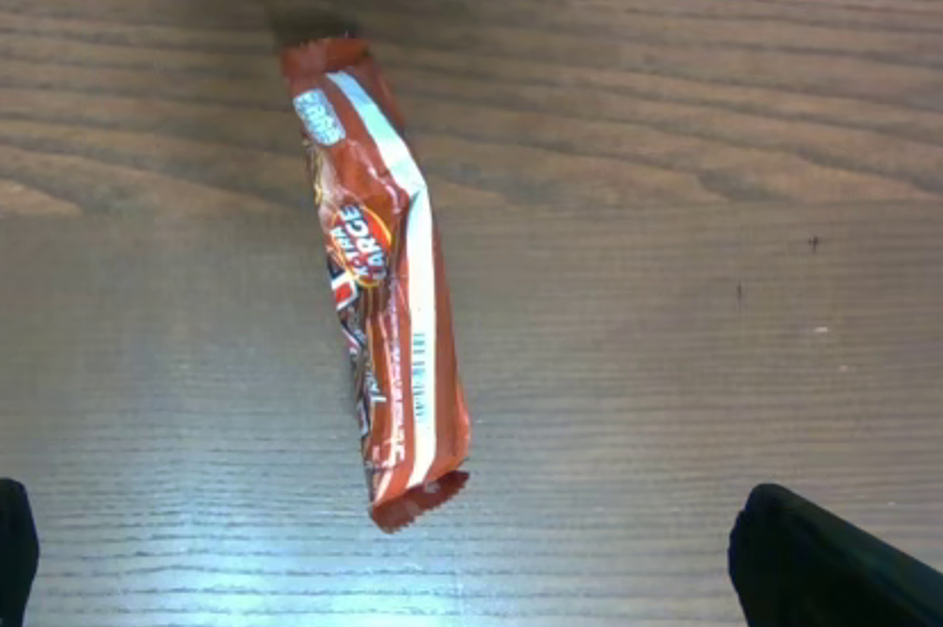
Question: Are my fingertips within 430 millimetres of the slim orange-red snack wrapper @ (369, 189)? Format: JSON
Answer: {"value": true}

